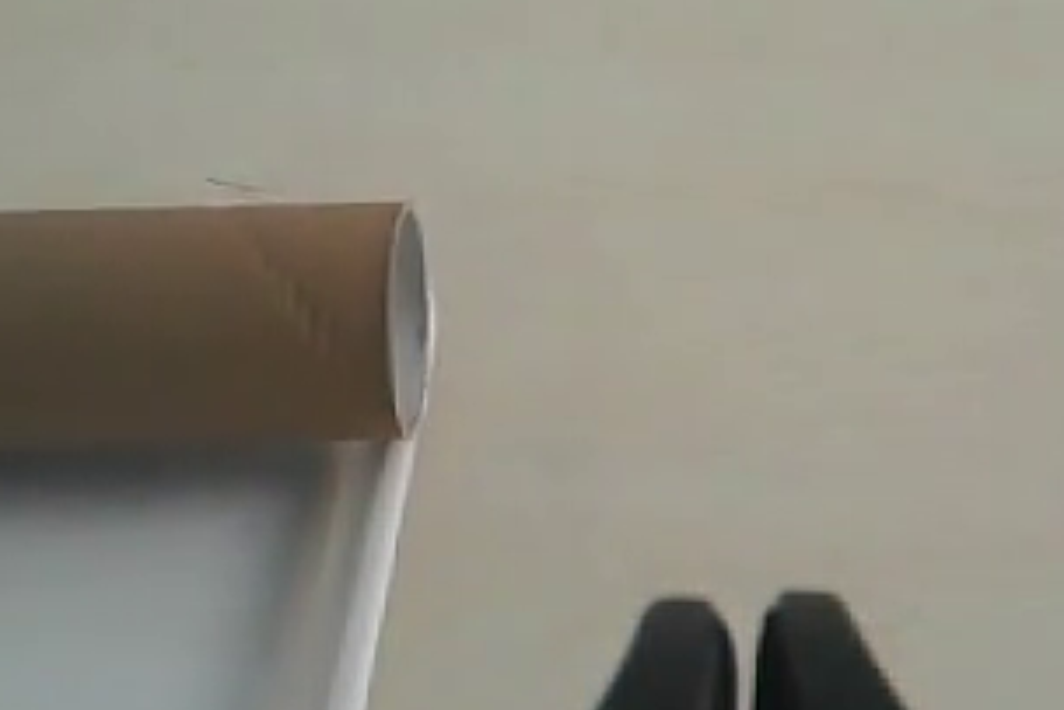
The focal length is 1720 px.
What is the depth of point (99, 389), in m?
0.349
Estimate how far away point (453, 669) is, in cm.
33.8
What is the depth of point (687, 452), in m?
0.390
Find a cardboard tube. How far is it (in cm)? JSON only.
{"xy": [40, 330], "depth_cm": 34.3}
